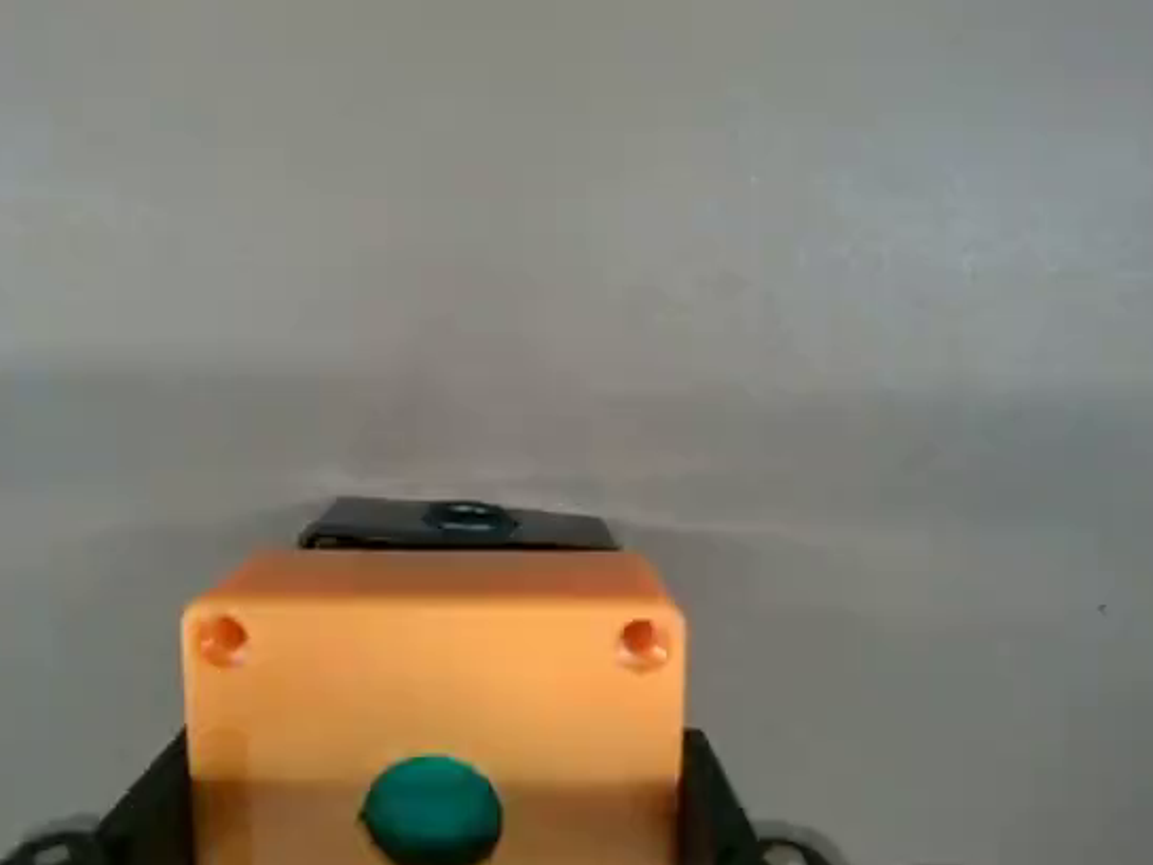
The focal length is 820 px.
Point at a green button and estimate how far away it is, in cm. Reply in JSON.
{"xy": [430, 815], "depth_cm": 12.6}
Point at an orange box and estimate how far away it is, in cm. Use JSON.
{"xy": [322, 703], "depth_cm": 12.4}
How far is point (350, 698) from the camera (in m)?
0.124
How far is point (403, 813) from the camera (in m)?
0.126
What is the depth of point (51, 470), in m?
0.198
